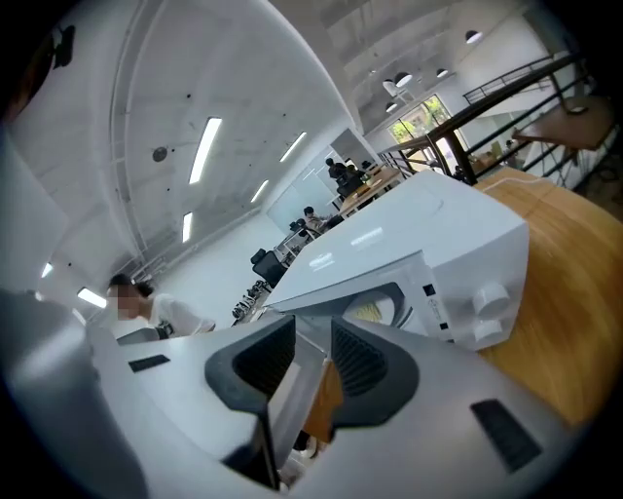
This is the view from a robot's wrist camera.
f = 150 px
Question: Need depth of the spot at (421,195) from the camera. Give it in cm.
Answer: 19.9 cm

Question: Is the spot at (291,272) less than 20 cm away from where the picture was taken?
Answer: nope

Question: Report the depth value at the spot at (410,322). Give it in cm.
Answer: 25.8 cm

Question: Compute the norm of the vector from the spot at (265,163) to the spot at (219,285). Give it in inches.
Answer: 188.0 in

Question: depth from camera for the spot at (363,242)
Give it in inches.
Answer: 9.0 in

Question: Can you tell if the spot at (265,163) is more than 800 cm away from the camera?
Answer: nope

